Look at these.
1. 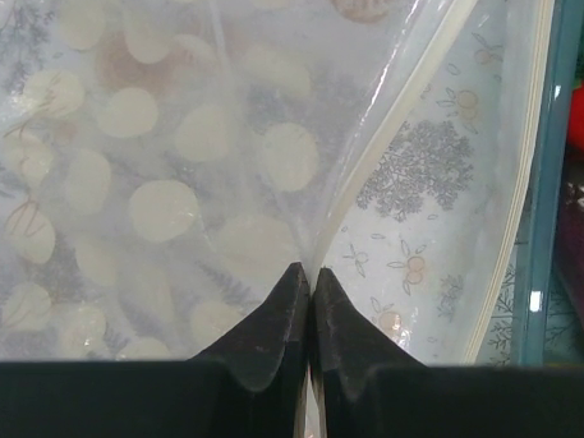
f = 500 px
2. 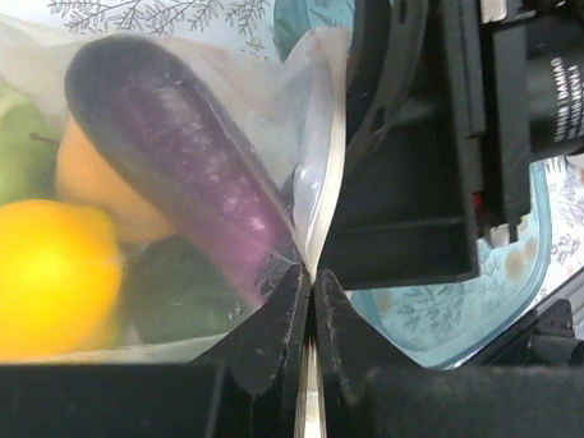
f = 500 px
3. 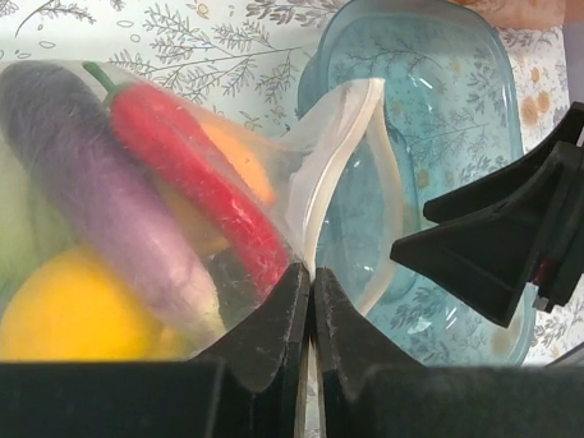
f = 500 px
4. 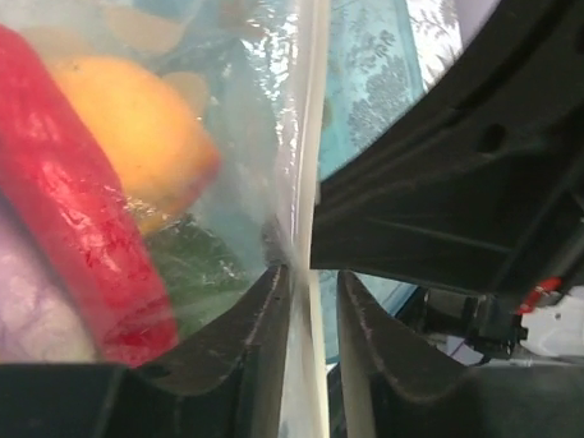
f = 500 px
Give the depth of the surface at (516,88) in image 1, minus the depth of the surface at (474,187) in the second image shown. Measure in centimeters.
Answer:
10.6 centimetres.
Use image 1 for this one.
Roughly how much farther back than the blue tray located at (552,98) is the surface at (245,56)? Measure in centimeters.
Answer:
~6.1 centimetres.
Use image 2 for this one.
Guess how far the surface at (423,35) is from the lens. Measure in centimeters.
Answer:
~14.7 centimetres.
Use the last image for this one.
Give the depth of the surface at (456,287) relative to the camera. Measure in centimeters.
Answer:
~17.4 centimetres.
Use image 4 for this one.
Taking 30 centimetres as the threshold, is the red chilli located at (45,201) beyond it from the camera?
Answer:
No.
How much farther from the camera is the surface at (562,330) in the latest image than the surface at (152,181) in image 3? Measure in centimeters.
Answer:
26.3 centimetres.
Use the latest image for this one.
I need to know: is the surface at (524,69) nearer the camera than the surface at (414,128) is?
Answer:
Yes.
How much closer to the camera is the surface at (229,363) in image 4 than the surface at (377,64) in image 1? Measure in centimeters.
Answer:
19.0 centimetres.
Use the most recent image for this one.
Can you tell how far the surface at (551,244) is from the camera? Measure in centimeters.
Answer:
~14.7 centimetres.
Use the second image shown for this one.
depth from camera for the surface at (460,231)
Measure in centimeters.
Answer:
~16.8 centimetres.
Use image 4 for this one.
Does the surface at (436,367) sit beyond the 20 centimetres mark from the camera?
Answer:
No.
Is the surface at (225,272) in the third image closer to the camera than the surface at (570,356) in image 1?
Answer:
Yes.
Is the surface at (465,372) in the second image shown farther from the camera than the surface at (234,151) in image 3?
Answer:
No.
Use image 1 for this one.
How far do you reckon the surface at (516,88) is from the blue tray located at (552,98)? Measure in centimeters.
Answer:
~7.1 centimetres.
